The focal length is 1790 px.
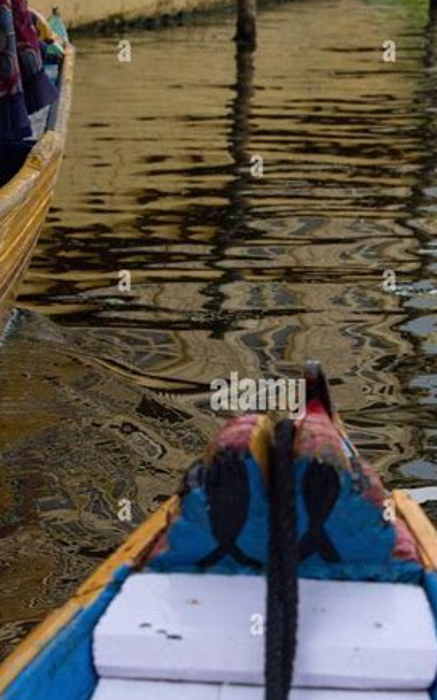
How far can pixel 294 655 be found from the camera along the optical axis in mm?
3527

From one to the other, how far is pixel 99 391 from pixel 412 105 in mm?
9627

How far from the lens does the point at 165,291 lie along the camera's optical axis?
31.8 ft

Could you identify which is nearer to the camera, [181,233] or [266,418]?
[266,418]

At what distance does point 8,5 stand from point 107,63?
1157cm

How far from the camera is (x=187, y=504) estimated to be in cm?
385

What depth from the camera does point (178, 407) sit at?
24.7ft

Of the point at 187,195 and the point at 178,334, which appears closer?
the point at 178,334

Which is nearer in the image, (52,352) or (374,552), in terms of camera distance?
(374,552)

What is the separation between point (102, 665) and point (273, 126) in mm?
12089

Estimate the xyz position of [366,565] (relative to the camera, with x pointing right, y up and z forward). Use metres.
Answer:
(0.33, -0.48, 3.98)

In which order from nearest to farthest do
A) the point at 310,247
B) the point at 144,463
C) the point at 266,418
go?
1. the point at 266,418
2. the point at 144,463
3. the point at 310,247

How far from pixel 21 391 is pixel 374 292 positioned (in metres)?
2.46

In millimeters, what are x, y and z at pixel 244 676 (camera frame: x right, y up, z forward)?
(53, -670, 3661)

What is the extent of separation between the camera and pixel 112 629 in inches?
146

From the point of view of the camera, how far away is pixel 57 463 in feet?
22.4

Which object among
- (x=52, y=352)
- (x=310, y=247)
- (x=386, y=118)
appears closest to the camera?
(x=52, y=352)

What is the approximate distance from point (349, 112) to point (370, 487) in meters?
12.9

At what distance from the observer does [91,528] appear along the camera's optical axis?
611cm

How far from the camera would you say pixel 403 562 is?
13.1 ft

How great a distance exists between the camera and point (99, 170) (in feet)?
44.1

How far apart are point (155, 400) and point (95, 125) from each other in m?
8.33

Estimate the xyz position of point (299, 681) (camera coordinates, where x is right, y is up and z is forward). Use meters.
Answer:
(0.16, -0.68, 3.65)
